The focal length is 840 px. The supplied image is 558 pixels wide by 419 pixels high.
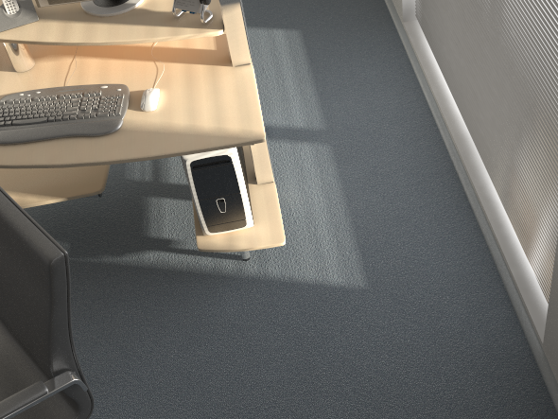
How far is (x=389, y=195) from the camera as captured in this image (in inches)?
136

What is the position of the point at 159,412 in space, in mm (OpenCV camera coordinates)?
(-400, 681, 2900)

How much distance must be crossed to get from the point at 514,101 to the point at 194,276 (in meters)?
1.38

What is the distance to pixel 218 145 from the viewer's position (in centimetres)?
269

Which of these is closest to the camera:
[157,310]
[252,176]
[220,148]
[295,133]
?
[220,148]

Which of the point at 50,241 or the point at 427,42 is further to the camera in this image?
the point at 427,42

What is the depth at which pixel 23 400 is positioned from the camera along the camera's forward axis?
2.11 meters

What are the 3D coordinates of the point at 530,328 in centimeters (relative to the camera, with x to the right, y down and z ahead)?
(87, 41, 289)

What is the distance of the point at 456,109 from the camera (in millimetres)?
3691

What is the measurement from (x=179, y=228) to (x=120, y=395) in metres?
0.77

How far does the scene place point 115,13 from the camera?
9.87 ft

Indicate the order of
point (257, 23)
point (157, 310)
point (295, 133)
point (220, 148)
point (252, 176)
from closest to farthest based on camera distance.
1. point (220, 148)
2. point (157, 310)
3. point (252, 176)
4. point (295, 133)
5. point (257, 23)

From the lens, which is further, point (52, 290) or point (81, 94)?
point (81, 94)

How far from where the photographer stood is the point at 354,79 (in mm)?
4013

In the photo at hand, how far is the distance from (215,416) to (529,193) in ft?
4.26

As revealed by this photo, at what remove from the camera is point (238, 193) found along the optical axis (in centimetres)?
308

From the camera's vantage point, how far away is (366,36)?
167 inches

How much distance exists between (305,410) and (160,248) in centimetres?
97

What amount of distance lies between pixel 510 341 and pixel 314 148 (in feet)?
4.15

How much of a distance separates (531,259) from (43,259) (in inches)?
67.7

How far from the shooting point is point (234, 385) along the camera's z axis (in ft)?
9.62

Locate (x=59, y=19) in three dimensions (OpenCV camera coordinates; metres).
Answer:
(-0.80, -0.69, 3.05)

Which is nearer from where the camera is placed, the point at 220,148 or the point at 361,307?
the point at 220,148
